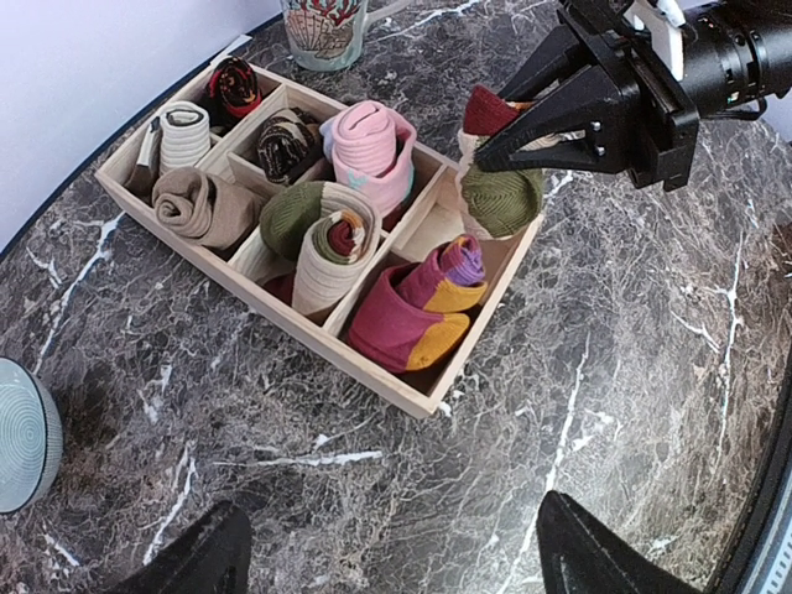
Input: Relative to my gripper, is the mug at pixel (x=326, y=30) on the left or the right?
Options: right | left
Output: left
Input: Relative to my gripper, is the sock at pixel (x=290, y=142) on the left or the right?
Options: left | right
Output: left
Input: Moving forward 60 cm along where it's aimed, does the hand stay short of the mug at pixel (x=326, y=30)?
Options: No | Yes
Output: No
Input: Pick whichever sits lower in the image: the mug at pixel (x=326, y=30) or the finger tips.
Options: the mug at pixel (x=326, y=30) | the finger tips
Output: the finger tips
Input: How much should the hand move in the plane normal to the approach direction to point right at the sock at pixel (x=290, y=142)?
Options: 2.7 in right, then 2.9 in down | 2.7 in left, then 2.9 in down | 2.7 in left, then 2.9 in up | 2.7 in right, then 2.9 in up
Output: 2.7 in left, then 2.9 in up
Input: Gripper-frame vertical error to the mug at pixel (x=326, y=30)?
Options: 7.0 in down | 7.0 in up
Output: 7.0 in up
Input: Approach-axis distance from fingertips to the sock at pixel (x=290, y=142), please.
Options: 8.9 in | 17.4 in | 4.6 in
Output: 8.9 in
